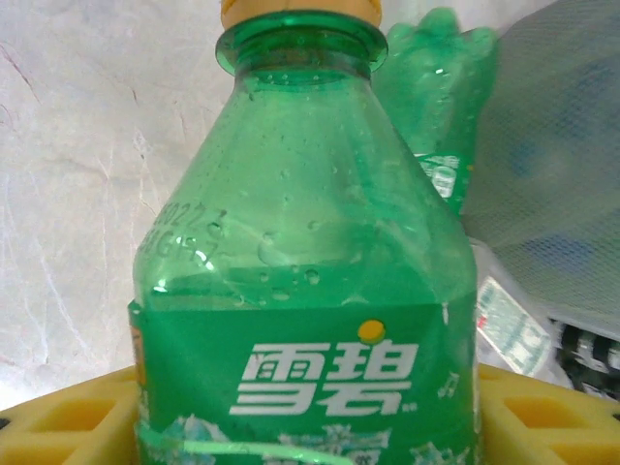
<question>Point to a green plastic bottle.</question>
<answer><310, 291></answer>
